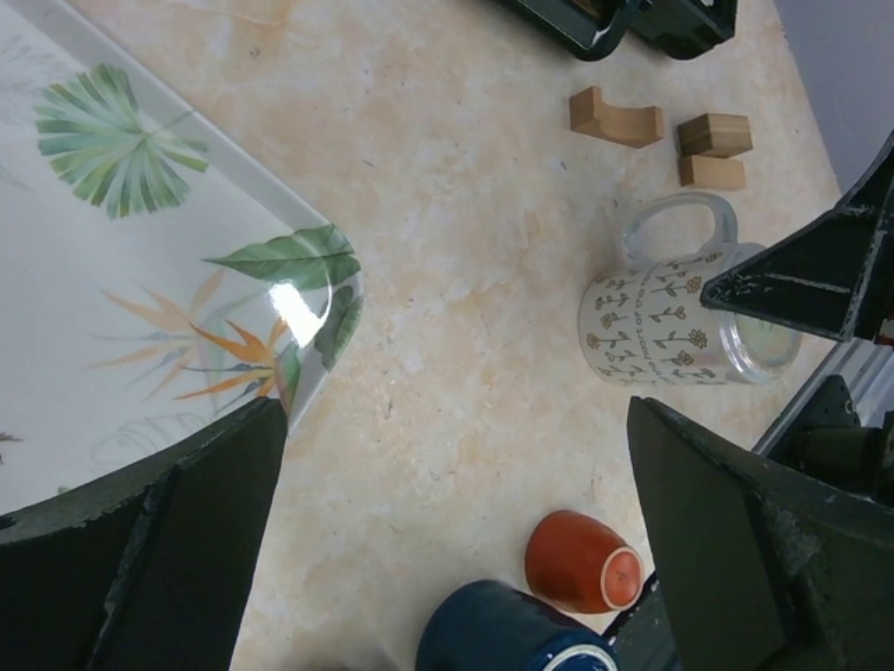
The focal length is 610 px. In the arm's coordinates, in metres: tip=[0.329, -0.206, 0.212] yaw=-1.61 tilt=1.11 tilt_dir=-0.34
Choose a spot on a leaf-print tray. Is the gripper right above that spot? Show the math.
Leaf-print tray: pixel (109, 287)
Spot straight below the gripper: (264, 420)
Offset right in the picture ≈ -0.075 m
Offset up in the picture ≈ 0.060 m
Picture right, in the arm's axes = (cos(yaw), sin(yaw)) = (cos(-1.61), sin(-1.61)) = (-0.039, -0.999)
Picture up, in the arm's axes = (-sin(yaw), cos(yaw)) = (0.999, -0.039)
Move = offset right * picture right + offset up * picture up = -0.075 * (-0.039, -0.999) + 0.060 * (0.999, -0.039) = (0.063, 0.073) m
Target = tip + move = (0.329, -0.206) + (0.063, 0.073) = (0.392, -0.133) m
Length of the move = sqrt(0.063^2 + 0.073^2) = 0.096 m
Lined up (within 0.02 m)? 0.096 >= 0.02, so no
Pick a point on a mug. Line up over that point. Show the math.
Mug: pixel (655, 338)
Spot straight below the gripper: (264, 420)
Offset right in the picture ≈ 0.233 m
Offset up in the picture ≈ 0.054 m
Picture right, in the arm's axes = (cos(yaw), sin(yaw)) = (cos(-1.61), sin(-1.61)) = (-0.039, -0.999)
Picture up, in the arm's axes = (-sin(yaw), cos(yaw)) = (0.999, -0.039)
Move = offset right * picture right + offset up * picture up = 0.233 * (-0.039, -0.999) + 0.054 * (0.999, -0.039) = (0.045, -0.235) m
Target = tip + move = (0.329, -0.206) + (0.045, -0.235) = (0.374, -0.441) m
Length of the move = sqrt(0.045^2 + (-0.235)^2) = 0.239 m
Lined up before moving (within 0.02 m)? 0.239 >= 0.02, so no
